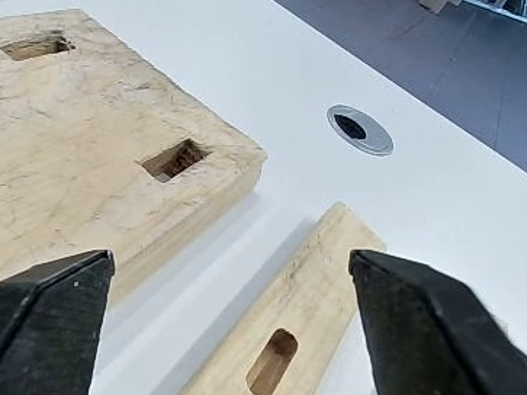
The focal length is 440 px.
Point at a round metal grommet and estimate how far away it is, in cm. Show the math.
Position in the image: (354, 125)
Opposite edges: (329, 108), (391, 152)
Apparent size = sqrt((391 - 329)^2 + (152 - 108)^2) = 76 px
True size: about 5.8 cm
Depth = focal length * true size / apparent size = 440 * 5.8 / 76 = 33.6 cm
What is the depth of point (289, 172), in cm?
27.2
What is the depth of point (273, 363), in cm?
15.9
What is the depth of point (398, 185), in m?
0.312
